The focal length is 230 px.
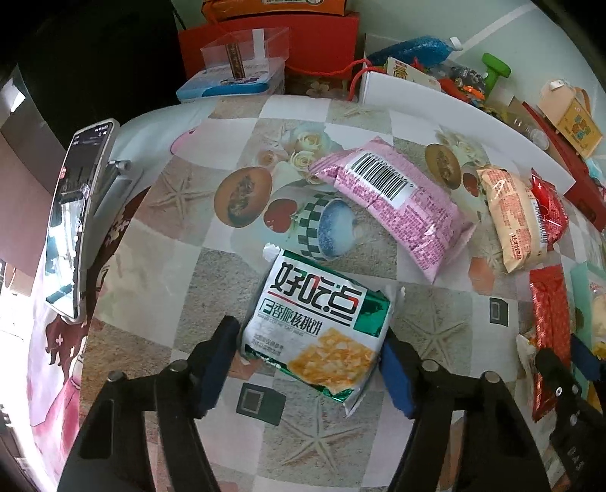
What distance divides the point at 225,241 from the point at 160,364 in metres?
0.087

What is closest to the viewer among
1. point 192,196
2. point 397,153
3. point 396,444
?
point 396,444

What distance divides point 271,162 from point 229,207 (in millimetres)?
49

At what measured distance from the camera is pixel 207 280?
0.132m

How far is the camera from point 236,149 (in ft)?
0.560

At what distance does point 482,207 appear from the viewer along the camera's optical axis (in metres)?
0.157

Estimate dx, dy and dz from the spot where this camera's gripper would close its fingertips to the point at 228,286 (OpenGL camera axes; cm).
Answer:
(-4.3, 1.9, -0.1)

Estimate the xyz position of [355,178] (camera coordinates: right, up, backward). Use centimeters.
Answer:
(3.1, 4.8, -12.7)

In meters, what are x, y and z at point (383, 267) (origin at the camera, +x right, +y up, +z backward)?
(0.050, -0.004, -0.137)

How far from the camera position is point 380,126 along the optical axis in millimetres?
181

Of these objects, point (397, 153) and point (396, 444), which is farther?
point (397, 153)

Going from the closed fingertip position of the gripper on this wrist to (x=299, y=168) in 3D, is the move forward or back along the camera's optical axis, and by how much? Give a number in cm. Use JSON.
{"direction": "forward", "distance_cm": 3.4}

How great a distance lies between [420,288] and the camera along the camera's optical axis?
13.2cm

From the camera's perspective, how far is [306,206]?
0.153 metres

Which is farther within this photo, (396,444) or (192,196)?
(192,196)

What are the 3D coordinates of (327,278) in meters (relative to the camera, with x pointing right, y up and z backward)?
(0.012, -0.008, -0.107)

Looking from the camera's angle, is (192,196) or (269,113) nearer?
(192,196)

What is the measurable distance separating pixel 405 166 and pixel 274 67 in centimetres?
27.2

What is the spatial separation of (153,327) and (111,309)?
0.029 metres

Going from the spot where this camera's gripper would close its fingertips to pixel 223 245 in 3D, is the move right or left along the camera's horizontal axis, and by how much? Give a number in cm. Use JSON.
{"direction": "left", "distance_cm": 4.9}

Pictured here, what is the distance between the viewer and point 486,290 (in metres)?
0.130

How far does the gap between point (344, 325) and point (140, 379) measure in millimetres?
88

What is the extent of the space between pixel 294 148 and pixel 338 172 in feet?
0.196

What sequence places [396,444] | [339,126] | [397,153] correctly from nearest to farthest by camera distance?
[396,444] → [397,153] → [339,126]

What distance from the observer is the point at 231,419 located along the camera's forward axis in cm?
10.2

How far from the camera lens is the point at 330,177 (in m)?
0.137

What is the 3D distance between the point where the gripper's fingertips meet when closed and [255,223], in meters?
0.067
